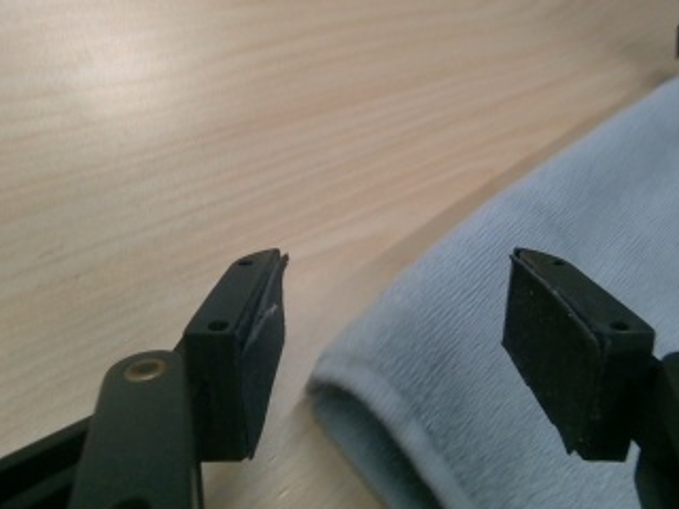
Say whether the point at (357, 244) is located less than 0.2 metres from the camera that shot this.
Yes.
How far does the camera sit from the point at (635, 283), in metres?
The point at (635, 283) lies at roughly 0.190 metres from the camera.
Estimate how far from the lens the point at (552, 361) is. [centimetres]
The range from the camera to the point at (552, 361) is 8.2 centimetres.
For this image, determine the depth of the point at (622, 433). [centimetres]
The range from the camera to the point at (622, 433) is 7.2 centimetres.
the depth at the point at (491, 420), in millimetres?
In camera coordinates, the point at (491, 420) has a depth of 123 millimetres.
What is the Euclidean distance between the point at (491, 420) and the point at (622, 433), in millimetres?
A string stretched from the point at (491, 420) to the point at (622, 433) would measure 54 millimetres.
